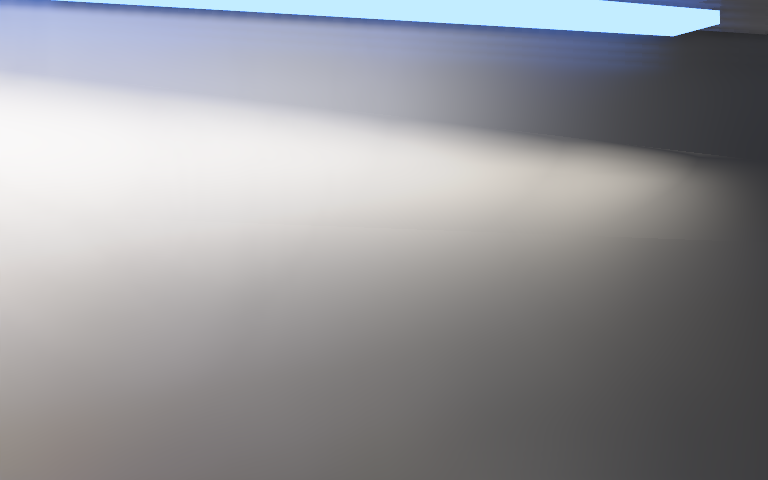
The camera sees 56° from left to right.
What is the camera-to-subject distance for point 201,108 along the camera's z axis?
126.8cm

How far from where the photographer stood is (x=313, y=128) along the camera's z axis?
136.8 cm

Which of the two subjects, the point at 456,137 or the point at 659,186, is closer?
the point at 456,137

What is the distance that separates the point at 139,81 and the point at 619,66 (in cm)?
111.9

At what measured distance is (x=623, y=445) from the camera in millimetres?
1778

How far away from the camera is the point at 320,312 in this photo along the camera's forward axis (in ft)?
4.548

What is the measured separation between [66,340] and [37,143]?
0.322 metres

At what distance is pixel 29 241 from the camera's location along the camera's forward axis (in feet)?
3.762

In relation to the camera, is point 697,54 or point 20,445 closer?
point 20,445

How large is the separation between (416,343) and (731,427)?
1050mm

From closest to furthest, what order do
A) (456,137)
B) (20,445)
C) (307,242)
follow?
1. (20,445)
2. (307,242)
3. (456,137)

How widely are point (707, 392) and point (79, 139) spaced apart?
1.654 metres

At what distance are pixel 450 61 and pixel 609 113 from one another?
1.511 feet

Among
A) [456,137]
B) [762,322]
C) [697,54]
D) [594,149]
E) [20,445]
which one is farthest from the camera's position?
[762,322]

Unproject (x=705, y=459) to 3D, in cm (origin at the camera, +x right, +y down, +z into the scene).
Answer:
(86.1, 58.8, 192.2)

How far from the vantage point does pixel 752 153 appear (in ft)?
6.476

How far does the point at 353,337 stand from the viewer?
142.1 centimetres

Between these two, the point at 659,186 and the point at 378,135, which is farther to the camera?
the point at 659,186

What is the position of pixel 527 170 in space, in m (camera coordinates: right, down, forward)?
(0.322, -0.156, 1.611)

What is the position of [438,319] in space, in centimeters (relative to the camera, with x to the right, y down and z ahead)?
(11.5, 16.8, 151.3)

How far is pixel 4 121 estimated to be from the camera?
112.5 centimetres

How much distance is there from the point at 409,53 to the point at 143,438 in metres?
0.888

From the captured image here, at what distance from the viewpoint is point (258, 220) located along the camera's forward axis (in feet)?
4.339
